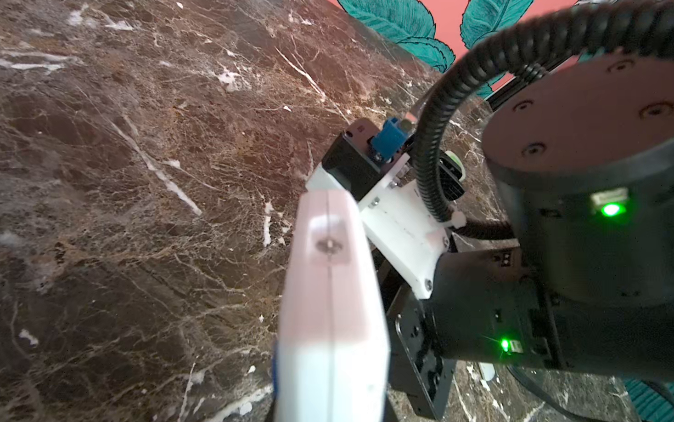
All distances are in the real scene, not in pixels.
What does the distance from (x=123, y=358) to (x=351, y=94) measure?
0.37 metres

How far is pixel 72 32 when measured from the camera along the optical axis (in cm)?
22.3

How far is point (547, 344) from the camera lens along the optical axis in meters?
0.14

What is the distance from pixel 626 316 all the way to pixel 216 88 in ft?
1.02

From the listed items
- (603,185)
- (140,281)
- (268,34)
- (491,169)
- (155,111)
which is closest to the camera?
(603,185)

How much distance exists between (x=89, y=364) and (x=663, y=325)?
0.25 m

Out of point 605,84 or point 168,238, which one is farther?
point 168,238

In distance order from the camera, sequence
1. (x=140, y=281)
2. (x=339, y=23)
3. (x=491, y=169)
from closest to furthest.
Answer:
(x=491, y=169) < (x=140, y=281) < (x=339, y=23)

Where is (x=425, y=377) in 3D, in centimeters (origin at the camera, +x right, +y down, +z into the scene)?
(4.6, 8.2, 16.6)

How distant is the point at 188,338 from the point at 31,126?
0.507ft

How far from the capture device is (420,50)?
68.8 cm

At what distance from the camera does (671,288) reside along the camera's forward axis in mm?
97

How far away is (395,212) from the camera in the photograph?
0.17m

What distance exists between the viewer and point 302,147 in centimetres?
32.3

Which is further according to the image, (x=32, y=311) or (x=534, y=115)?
(x=32, y=311)

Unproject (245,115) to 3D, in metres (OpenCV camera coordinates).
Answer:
(-0.088, -0.085, 0.293)

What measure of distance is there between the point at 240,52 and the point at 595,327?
0.35m

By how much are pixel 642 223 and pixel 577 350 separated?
75 millimetres

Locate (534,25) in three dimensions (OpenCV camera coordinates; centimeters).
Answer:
(5.0, -4.4, 7.9)

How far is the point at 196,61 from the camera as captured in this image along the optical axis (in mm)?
283

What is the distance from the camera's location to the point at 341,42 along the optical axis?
471 mm

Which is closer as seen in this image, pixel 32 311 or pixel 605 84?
pixel 605 84

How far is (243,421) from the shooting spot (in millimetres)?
190
